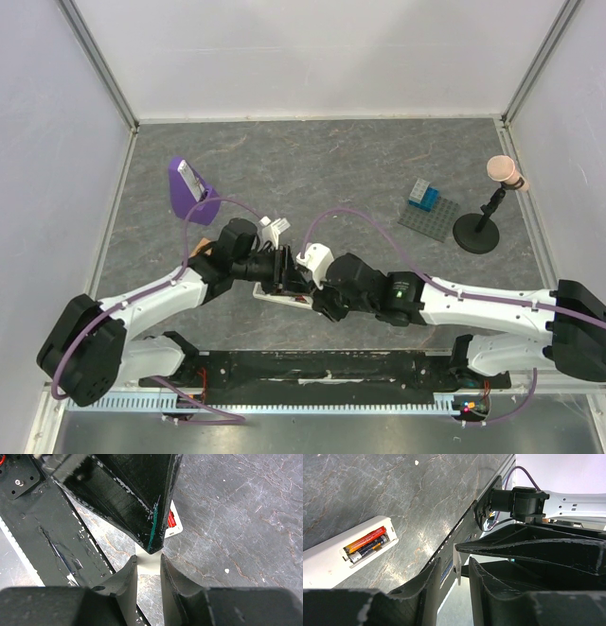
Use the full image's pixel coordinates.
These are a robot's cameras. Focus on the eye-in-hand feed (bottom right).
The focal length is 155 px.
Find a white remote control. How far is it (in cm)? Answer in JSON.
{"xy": [331, 561], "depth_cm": 13.4}
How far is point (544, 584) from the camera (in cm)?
13.5
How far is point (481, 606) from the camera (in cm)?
8.6
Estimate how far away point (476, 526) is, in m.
0.429
